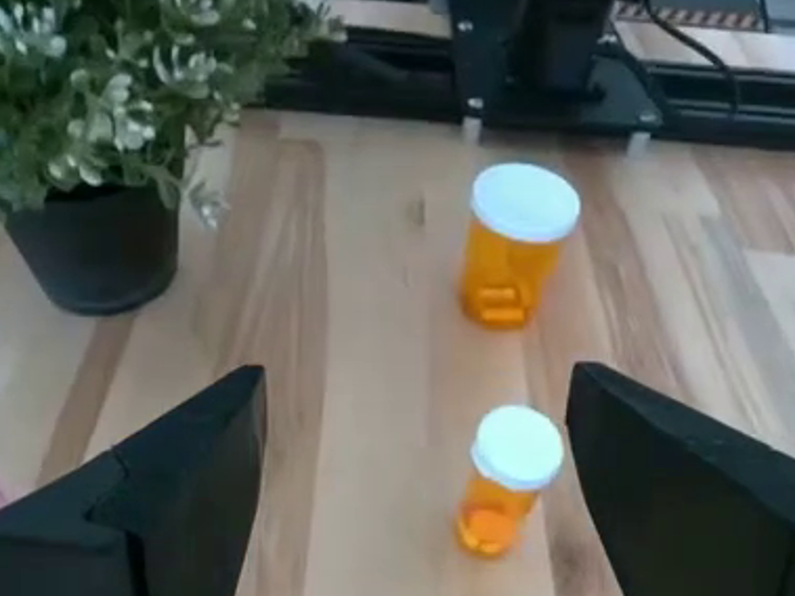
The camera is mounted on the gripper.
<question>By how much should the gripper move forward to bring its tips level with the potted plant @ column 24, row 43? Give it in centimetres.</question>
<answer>10.2</answer>
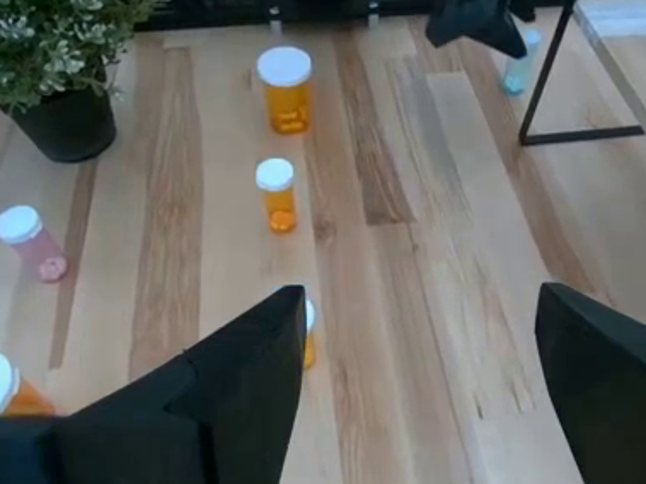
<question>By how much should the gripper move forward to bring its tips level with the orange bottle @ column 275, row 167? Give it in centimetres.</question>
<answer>29.2</answer>
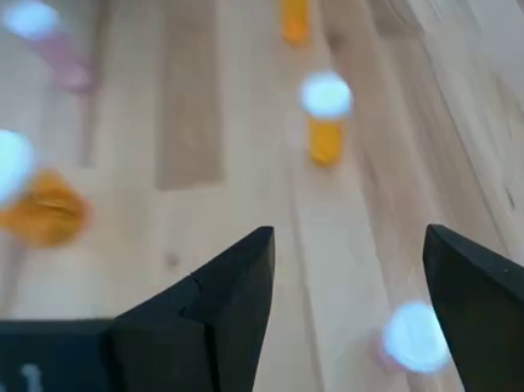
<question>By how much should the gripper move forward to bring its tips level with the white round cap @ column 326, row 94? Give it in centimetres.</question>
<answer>12.3</answer>
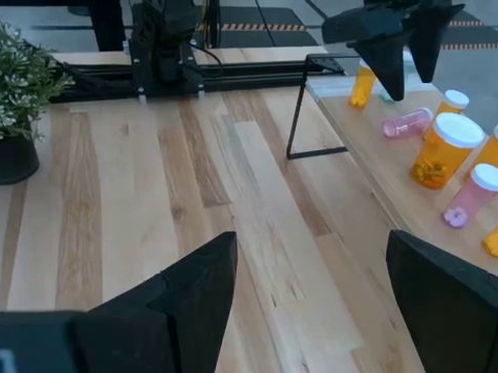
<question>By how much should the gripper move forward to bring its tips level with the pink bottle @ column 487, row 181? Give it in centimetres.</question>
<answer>16.1</answer>
